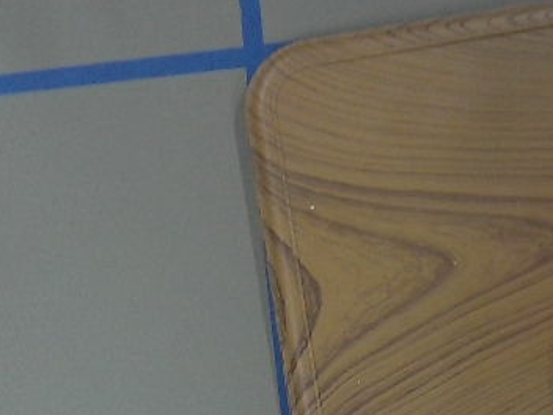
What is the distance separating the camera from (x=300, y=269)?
34.8cm

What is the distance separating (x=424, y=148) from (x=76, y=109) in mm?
170

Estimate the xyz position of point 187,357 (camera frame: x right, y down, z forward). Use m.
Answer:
(-0.044, 0.075, 0.358)

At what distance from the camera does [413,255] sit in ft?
1.145

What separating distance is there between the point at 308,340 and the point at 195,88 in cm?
13.4

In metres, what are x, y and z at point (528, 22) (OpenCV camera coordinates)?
(0.117, -0.085, 0.353)

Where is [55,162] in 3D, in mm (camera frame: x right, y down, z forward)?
(-109, -22, 360)

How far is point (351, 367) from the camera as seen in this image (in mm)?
347

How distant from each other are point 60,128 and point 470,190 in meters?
0.200

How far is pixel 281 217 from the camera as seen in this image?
349 millimetres

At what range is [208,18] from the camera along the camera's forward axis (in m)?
0.363

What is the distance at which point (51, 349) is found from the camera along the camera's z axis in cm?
35.7

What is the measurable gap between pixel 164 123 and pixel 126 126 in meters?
0.019

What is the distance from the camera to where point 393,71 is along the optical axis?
35.1cm

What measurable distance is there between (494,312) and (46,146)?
0.231m

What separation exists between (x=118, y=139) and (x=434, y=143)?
152 millimetres

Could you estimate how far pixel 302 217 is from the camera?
0.349 metres

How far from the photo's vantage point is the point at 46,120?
1.182ft
